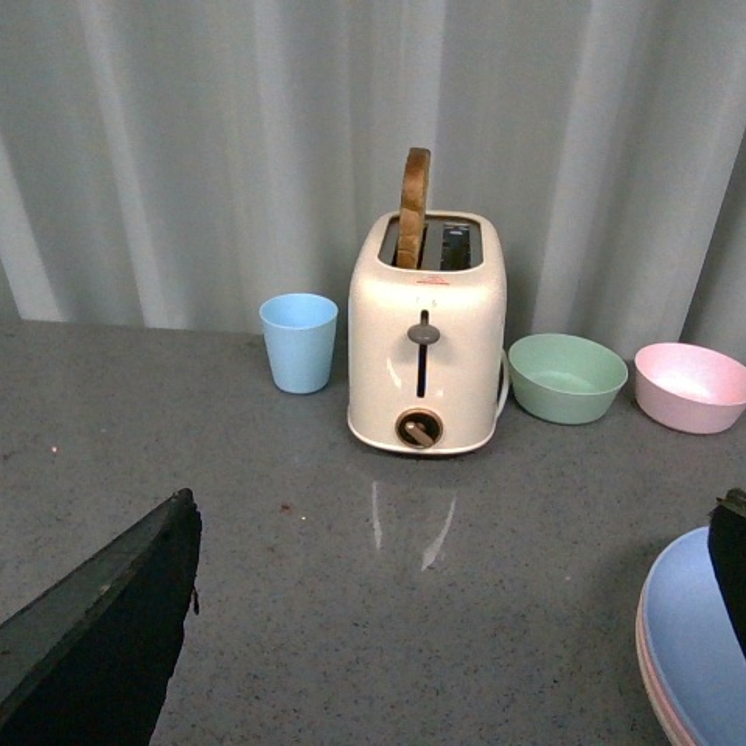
<question>Project the fingertip-to-toaster located at (426, 322) vector onto the approach axis: how long is it? Round it. Reply in plain English.</question>
<answer>I'd say 14 in.</answer>
